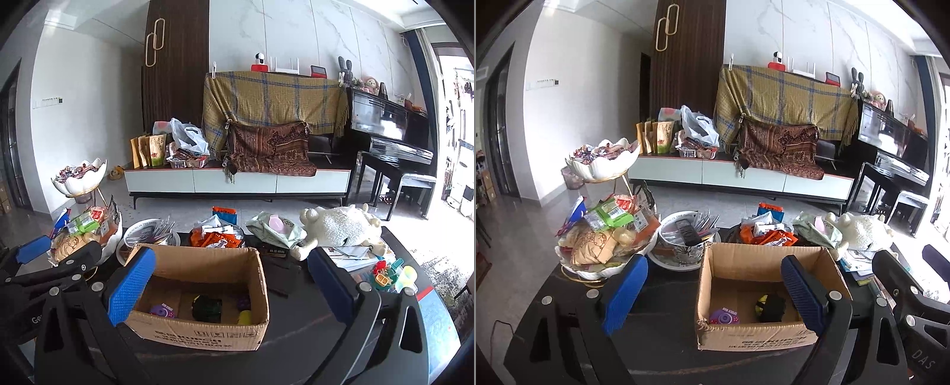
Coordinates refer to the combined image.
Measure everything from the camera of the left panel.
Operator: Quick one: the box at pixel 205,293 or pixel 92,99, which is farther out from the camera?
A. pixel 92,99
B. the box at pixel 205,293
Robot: A
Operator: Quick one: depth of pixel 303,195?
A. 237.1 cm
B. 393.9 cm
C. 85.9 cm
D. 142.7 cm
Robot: D
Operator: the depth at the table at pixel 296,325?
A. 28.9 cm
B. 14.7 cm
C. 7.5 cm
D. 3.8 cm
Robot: A
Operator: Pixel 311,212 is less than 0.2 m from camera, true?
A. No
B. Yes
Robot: A
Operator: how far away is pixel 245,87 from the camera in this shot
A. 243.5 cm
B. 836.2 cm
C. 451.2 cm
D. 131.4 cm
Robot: D
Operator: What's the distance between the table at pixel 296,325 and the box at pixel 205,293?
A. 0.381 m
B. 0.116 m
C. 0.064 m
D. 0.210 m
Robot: D
